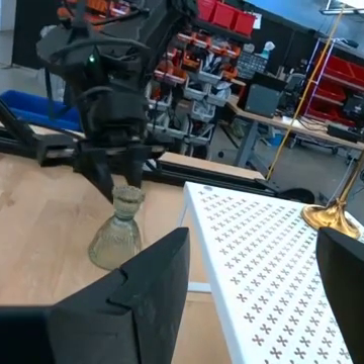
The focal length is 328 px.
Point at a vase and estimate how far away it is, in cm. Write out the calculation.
Location: (118, 234)
Opposite edges: (106, 269), (140, 188)
Size in the image = √((140 − 106)² + (269 − 188)²) = 88 px
Actual size ≈ 11.0 cm
Depth = focal length × actual size ÷ size in the image = 328 × 11.0 ÷ 88 = 41.0 cm
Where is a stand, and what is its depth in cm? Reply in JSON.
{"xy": [269, 254], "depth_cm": 27.4}
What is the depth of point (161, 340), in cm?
7.5
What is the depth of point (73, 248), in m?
0.412
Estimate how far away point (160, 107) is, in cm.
223.9
